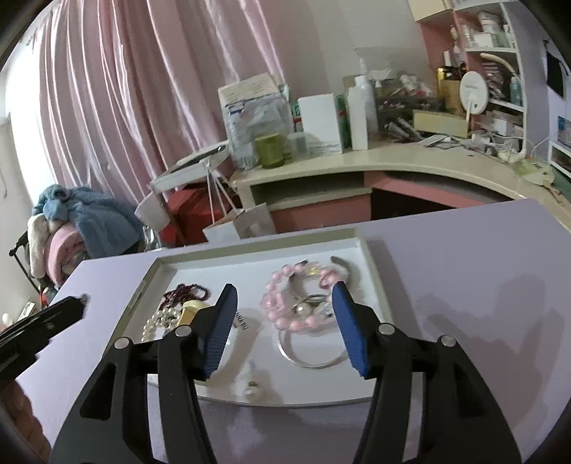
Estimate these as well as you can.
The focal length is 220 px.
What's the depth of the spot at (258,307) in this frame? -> 222 mm.
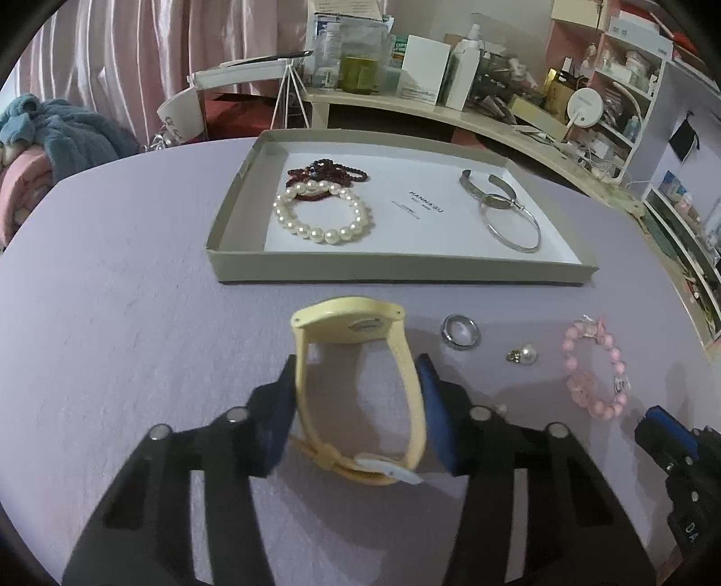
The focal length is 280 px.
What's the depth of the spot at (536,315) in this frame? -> 166 mm.
